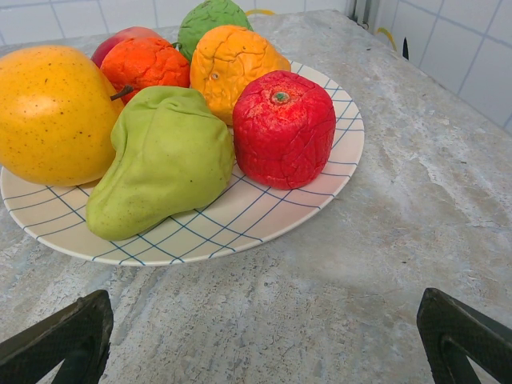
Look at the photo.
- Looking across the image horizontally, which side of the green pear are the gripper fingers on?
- Right.
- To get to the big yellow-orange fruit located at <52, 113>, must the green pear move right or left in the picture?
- Left.
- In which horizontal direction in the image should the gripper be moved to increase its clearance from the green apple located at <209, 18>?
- Right.
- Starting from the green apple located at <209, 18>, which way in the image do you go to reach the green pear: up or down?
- Down.
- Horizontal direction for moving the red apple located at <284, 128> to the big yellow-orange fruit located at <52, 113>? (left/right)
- Left.
